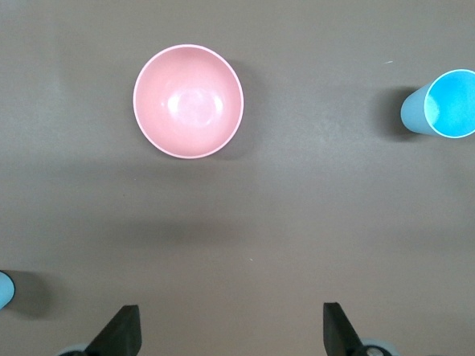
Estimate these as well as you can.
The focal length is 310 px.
[request] Compute the distance along the gripper's forward axis from the finger tips to the brighter blue cup near (450, 108). Reply in plain English.
[reply] 257 millimetres more.
[request] how much sideways and how much vertical for the gripper to target the brighter blue cup near (450, 108)
Reply in plain English.
[reply] Go 273 millimetres to the right and 144 millimetres up.
[request] On the wrist camera, does the arm need to shift up or down to be pointed dead at the pink bowl near (188, 92)? Reply in plain English.
[reply] Up, in its own frame.
